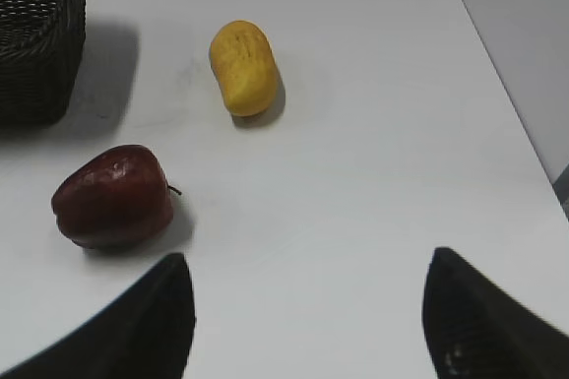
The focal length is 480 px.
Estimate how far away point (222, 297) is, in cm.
35.5
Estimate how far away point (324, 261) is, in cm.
37.2
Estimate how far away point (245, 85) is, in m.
0.434
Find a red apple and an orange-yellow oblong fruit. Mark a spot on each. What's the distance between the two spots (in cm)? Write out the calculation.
Red apple: pixel (111, 196), depth: about 33.6 cm
Orange-yellow oblong fruit: pixel (243, 67), depth: about 44.3 cm
Gap across the image: about 13.9 cm
Depth gap = 44.3 - 33.6 = 10.7 cm
Straight-line distance = sqrt(gap across the image^2 + depth gap^2) = sqrt(13.9^2 + 10.7^2) = 17.5 cm
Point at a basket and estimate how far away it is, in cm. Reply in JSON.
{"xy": [39, 40], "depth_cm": 37.3}
